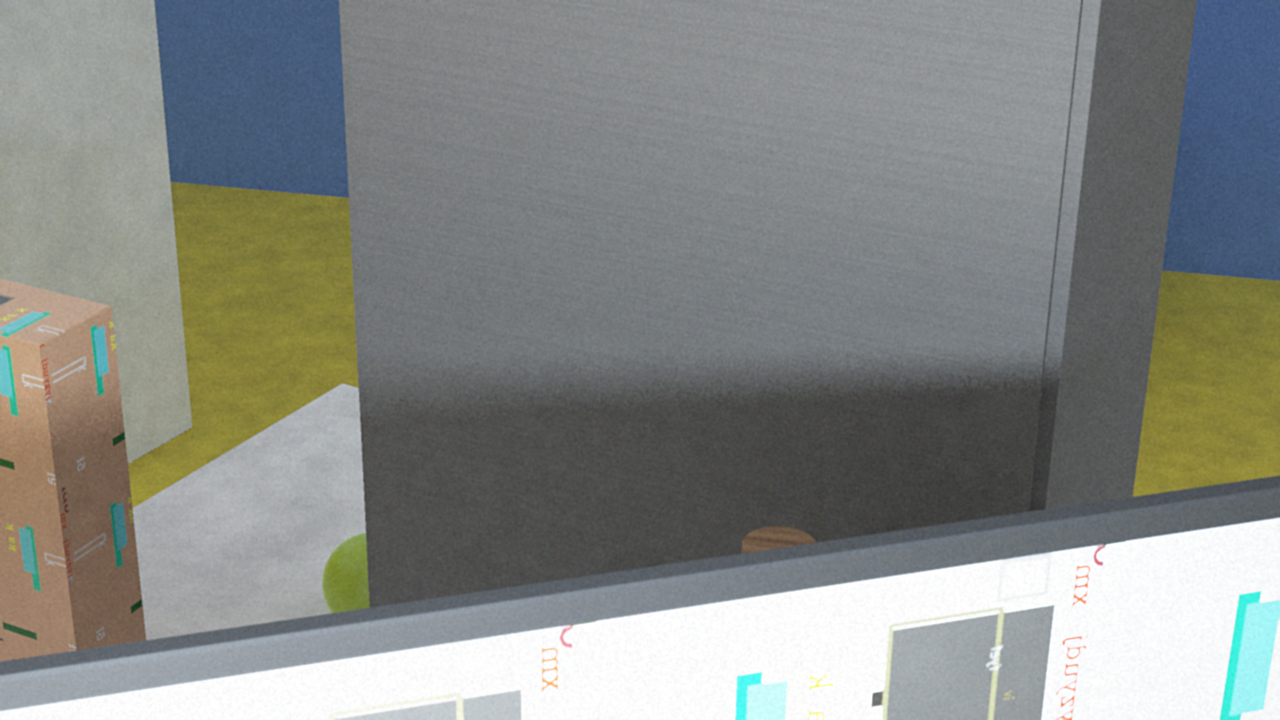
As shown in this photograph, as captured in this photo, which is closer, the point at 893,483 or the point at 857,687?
the point at 857,687

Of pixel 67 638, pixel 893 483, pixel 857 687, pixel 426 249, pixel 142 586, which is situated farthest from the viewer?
pixel 142 586

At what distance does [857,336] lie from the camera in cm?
88.9

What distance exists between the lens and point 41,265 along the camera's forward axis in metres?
3.152

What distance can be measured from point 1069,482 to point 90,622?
0.501m

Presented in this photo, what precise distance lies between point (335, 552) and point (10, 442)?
0.325 meters

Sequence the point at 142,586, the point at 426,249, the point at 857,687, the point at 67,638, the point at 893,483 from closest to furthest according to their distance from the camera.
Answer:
the point at 857,687 → the point at 893,483 → the point at 426,249 → the point at 67,638 → the point at 142,586

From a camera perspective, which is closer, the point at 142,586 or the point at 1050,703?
the point at 1050,703

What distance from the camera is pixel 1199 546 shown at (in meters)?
0.558

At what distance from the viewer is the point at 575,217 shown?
3.046 ft

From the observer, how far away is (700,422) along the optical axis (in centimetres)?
94.1

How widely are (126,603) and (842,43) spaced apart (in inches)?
19.84

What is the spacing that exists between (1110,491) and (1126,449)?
2.9 centimetres

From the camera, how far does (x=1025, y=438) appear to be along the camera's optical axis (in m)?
0.873

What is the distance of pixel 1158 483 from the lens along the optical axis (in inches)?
134.55

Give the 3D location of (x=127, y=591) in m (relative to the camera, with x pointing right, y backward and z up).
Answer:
(-0.268, -1.096, -0.121)

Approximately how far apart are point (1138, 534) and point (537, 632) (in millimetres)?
163

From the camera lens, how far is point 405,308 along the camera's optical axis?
99.0cm

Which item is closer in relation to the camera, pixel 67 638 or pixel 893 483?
pixel 893 483

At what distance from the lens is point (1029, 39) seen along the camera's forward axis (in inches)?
31.72

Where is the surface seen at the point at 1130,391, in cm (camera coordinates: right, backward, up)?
(23.8, -101.7, -1.5)

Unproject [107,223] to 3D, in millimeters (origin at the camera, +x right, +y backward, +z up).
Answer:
(-828, -3255, 212)

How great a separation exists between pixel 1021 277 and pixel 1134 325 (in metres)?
0.168
